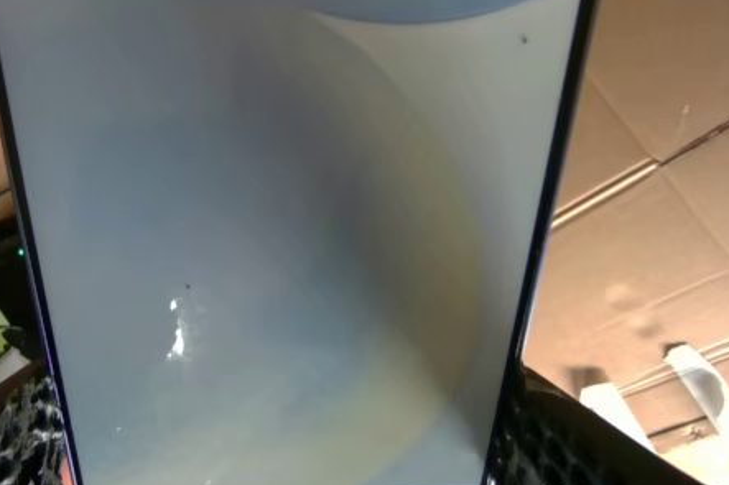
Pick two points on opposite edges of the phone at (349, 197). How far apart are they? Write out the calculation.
Physical size ≈ 7.8 cm
Edge pixels: (15, 197), (553, 197)
Size in the image = 553 − 15 = 538 px
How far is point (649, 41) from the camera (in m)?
0.758
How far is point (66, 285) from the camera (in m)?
0.084
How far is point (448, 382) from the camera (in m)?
0.087
